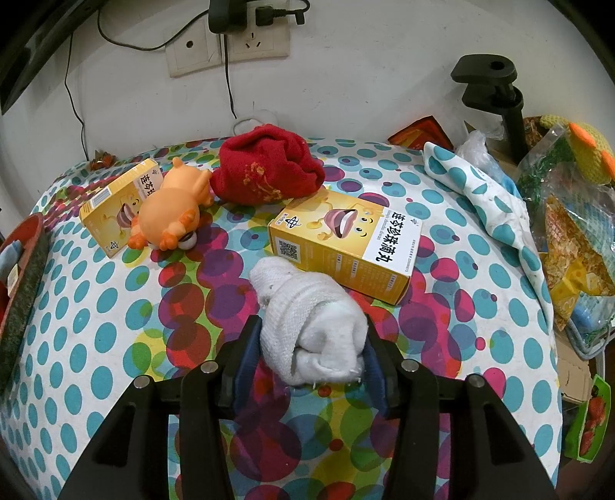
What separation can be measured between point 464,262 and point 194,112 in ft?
1.223

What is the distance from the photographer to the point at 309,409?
0.100 metres

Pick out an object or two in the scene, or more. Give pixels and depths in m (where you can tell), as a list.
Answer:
- orange toy [169, 215]: 0.139 m
- round red tray [23, 269]

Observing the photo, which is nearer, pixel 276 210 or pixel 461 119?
pixel 276 210

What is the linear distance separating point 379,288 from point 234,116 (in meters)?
0.293

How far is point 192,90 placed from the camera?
238 mm

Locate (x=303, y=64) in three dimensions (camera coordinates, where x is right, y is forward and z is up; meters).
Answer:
(-0.003, 0.212, 0.236)

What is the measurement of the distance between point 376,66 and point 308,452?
35.2 cm

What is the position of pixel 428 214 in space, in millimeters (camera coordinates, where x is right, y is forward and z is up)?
(108, 187, 41)

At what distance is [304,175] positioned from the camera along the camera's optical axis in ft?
0.422

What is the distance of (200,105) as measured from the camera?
10.13 inches

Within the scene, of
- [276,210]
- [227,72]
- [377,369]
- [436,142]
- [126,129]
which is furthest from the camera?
[126,129]

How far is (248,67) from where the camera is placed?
0.708 feet

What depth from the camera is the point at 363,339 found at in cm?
9.2

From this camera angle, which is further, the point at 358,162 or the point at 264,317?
the point at 358,162

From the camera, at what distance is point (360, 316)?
0.094 meters

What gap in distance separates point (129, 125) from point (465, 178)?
48.6cm

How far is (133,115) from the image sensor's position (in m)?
0.257
